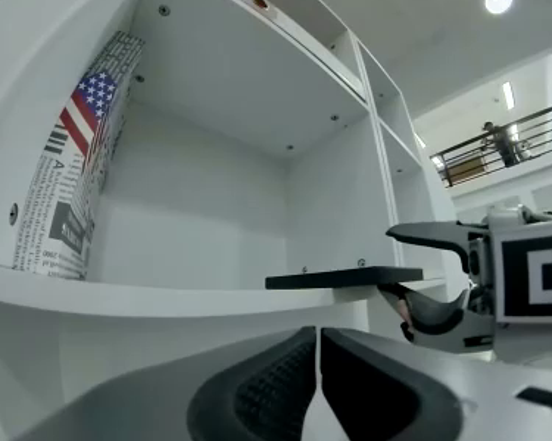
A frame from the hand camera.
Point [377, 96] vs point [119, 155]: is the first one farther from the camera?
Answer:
yes
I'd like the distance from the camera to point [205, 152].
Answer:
417 mm
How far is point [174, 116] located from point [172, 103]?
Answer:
32 mm
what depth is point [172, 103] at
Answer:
360 mm
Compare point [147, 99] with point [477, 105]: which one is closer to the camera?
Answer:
point [147, 99]
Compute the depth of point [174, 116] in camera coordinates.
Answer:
389 mm
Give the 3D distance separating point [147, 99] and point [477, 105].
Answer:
6128 mm
